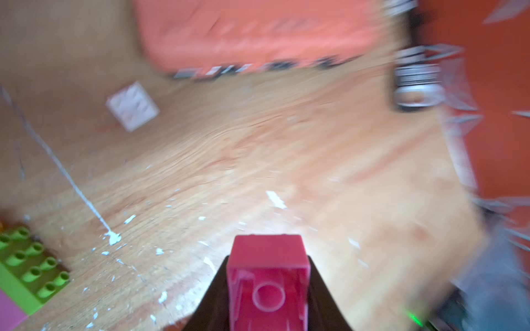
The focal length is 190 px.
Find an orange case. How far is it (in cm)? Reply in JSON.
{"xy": [203, 38], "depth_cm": 17.1}
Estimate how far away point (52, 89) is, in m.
0.177
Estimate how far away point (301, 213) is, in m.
0.257
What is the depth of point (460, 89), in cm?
38.4
